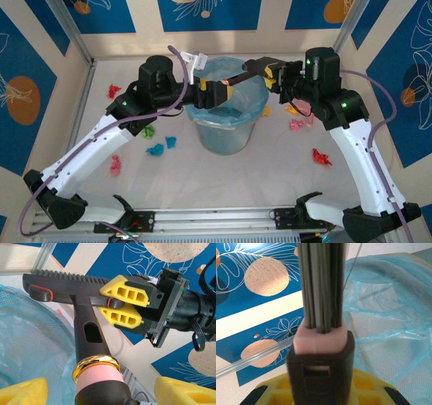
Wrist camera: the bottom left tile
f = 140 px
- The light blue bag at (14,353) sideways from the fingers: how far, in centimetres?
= 19.5 left
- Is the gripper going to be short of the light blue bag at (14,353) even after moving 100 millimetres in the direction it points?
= yep
